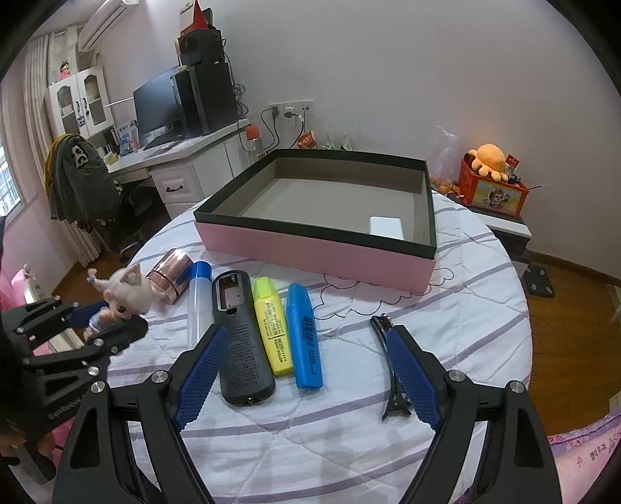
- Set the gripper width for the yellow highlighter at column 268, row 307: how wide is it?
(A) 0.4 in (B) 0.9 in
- B
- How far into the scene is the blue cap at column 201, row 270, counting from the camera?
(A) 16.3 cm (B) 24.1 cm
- B
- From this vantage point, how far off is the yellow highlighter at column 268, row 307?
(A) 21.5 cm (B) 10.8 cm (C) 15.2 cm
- A
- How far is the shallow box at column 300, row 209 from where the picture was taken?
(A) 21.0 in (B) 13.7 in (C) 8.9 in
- B
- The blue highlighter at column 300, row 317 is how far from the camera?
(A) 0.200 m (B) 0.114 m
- A
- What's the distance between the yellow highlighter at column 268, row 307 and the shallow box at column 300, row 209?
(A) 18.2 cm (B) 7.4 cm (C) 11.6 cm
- A
